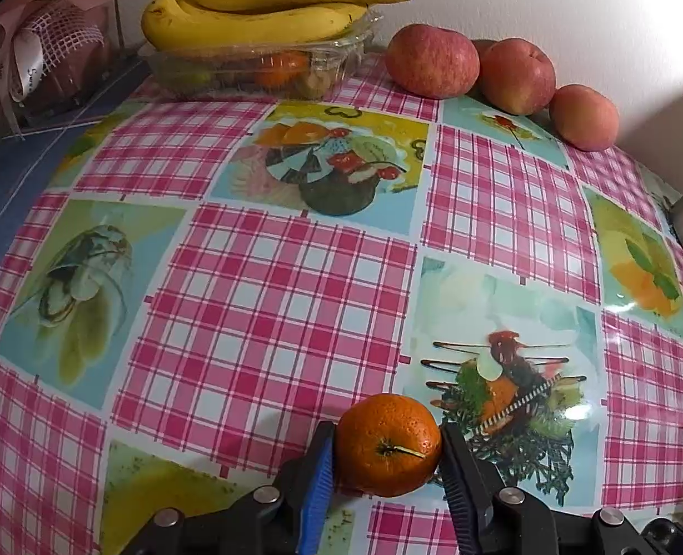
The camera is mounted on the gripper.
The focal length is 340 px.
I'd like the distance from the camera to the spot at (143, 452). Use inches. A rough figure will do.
Somewhere near 4 in.
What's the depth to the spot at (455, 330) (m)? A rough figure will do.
The spot at (455, 330) sits about 0.15 m away.
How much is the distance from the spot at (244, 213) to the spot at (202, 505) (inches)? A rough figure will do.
roughly 6 in
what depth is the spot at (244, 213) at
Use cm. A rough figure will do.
About 18 cm from the camera.
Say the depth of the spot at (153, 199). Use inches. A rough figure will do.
Approximately 7 in.
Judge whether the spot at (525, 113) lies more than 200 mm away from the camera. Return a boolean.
true
